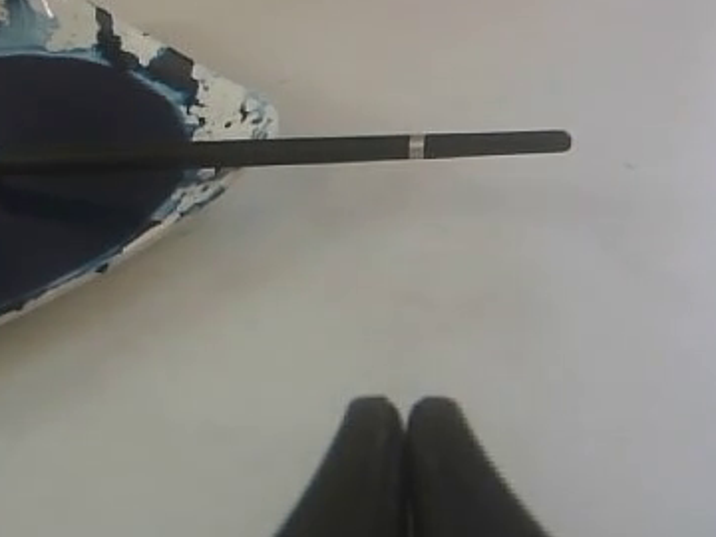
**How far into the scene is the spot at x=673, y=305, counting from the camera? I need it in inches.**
Somewhere near 14.1 in.

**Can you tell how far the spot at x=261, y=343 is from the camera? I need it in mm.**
About 356 mm from the camera.

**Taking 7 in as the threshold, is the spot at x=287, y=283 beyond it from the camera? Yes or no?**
yes

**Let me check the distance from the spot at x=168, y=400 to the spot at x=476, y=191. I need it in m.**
It comes to 0.162 m.

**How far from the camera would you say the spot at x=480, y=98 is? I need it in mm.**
480 mm.

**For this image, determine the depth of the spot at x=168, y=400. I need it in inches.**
13.2 in from the camera.

